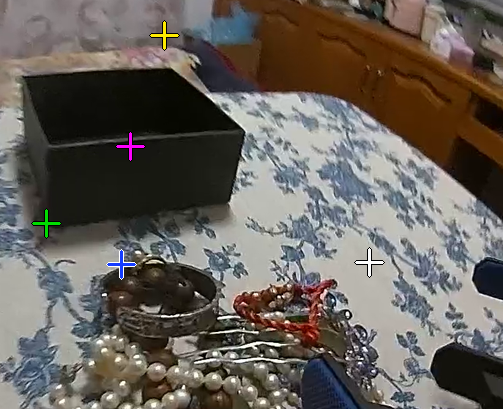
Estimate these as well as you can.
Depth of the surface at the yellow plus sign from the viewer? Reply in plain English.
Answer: Seen from the camera, the surface at the yellow plus sign lies at a depth of 87.0 inches.
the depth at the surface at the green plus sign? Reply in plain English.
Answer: From the viewpoint of this photo, the surface at the green plus sign is 10.1 inches away.
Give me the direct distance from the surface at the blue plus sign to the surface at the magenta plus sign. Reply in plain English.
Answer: Taking depth into account, the surface at the blue plus sign and the surface at the magenta plus sign are 2.7 inches apart.
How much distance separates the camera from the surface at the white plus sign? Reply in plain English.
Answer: The distance from the camera to the surface at the white plus sign comes out to 12.0 inches.
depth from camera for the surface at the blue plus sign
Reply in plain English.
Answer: Relative to the camera, the surface at the blue plus sign sits at a depth of 9.7 inches.
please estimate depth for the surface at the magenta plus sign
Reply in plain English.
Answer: The depth of the surface at the magenta plus sign is 9.8 inches.
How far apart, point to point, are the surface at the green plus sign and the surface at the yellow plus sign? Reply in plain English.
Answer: In the real scene, the surface at the green plus sign and the surface at the yellow plus sign are separated by 85.3 inches, point to point.
